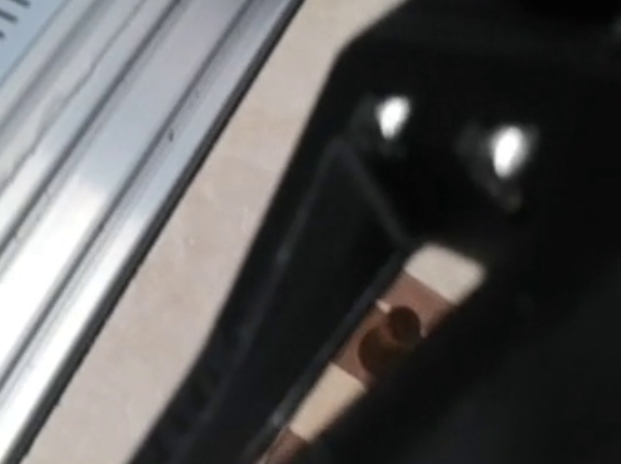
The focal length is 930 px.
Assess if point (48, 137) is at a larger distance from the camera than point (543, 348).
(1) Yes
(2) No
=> (1)
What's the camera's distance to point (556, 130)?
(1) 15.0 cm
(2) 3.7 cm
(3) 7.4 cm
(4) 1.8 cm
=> (3)
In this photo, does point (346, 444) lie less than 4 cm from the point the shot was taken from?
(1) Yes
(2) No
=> (2)
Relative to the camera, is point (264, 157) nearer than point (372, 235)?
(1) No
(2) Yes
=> (1)
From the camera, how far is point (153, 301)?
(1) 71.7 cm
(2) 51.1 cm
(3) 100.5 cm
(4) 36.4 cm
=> (4)
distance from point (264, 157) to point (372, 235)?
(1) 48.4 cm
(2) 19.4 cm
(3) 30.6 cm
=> (3)
